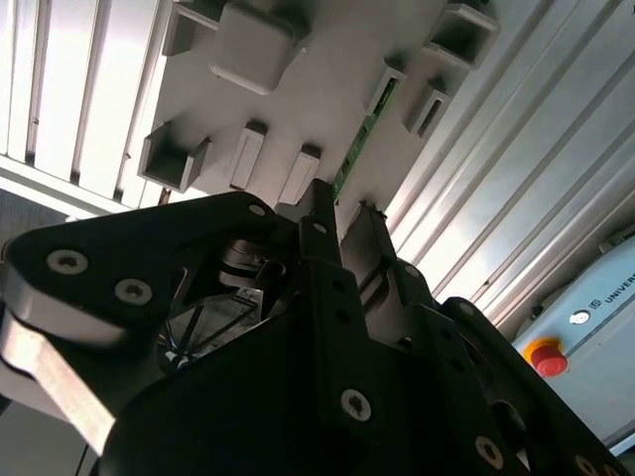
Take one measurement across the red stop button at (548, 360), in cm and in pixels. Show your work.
Actual span ≈ 3.0 cm
Opposite edges: (538, 348), (559, 374)
Span in pixels = √((559 - 538)² + (374 - 348)²) = 33 px
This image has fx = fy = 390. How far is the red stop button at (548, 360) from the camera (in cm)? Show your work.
Distance from the camera = focal length · actual span / span in pixels = 390 · 3.0 / 33 = 35.5 cm
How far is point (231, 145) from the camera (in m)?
0.321
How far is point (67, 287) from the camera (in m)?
0.068
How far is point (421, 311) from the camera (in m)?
0.100
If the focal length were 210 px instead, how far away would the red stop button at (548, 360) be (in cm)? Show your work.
Distance from the camera = focal length · actual span / span in pixels = 210 · 3.0 / 33 = 19.1 cm
